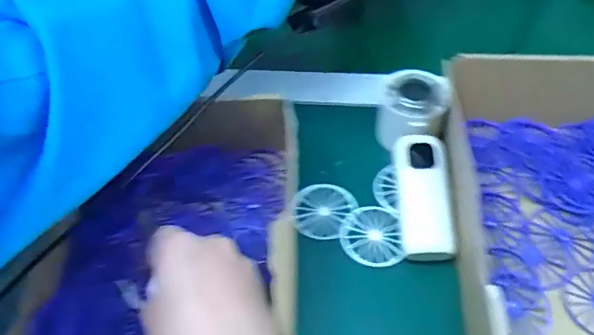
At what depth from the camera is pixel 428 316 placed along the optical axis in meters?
0.361

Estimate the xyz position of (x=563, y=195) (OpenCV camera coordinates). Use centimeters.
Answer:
(20.8, 2.2, 39.3)

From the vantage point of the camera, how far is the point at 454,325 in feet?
1.163

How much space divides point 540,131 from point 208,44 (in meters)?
0.289

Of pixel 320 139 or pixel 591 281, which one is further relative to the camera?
pixel 320 139

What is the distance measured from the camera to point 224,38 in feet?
1.172

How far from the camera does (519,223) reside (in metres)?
0.390

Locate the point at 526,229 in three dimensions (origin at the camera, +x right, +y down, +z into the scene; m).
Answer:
(0.176, 0.048, 0.387)

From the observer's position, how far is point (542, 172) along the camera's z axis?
404mm

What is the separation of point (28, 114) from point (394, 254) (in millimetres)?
264

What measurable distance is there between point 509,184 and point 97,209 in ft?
1.085

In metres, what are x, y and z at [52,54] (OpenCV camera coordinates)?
(-0.133, -0.062, 0.275)

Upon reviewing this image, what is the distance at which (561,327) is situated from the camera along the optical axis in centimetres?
51.2

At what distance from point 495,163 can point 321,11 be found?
190 millimetres

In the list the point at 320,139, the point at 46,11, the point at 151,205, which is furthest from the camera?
the point at 320,139

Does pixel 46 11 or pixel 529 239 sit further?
pixel 529 239

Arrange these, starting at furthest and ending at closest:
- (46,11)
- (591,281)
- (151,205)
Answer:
1. (151,205)
2. (591,281)
3. (46,11)

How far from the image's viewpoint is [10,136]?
0.862 ft

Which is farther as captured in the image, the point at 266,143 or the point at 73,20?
the point at 266,143

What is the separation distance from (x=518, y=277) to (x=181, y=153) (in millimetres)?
276

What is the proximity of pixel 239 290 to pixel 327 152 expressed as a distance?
0.186 metres

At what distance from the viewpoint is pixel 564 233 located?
1.248 feet

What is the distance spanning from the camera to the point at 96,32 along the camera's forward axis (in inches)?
11.62
